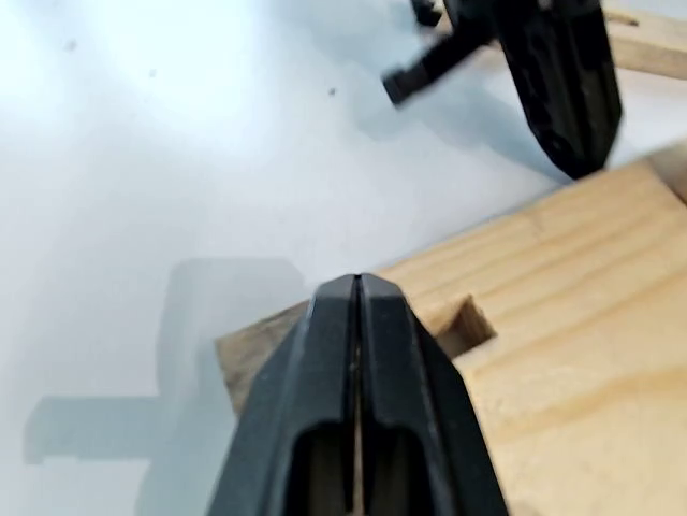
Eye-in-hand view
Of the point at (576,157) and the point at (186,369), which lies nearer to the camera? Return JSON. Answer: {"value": "point at (186,369)"}
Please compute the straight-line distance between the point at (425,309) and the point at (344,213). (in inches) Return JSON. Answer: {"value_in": 2.4}
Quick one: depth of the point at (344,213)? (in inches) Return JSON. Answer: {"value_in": 5.7}
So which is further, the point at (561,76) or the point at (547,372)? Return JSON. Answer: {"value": "point at (561,76)"}
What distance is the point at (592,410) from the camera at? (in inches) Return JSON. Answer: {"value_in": 3.6}
